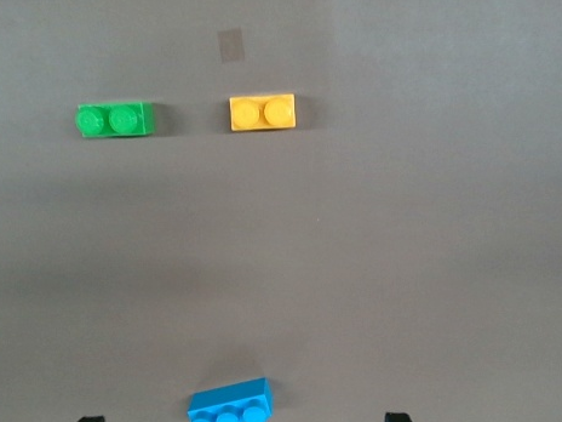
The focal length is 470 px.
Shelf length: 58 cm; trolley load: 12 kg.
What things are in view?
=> A green brick, a yellow brick and a blue brick lie on a grey surface, with a small brownish patch near the top and two dark tips at the bottom edge.
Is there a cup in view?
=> No, there is no cup in view.
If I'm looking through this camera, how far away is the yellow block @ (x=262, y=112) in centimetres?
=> 46.4
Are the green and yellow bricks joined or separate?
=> Separate
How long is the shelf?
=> 58 cm
